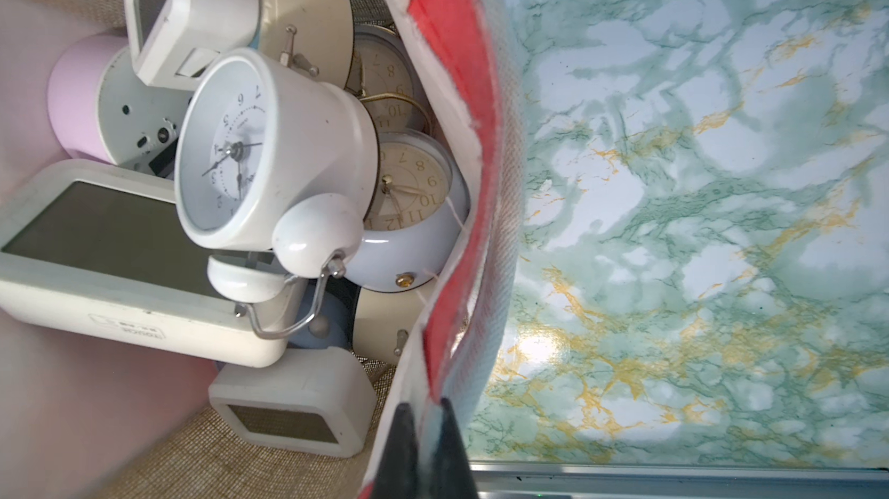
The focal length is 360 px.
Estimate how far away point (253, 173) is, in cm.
13.0
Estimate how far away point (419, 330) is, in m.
0.089
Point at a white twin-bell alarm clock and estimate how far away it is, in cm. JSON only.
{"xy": [288, 181], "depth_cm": 12.3}
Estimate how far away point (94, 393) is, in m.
0.175
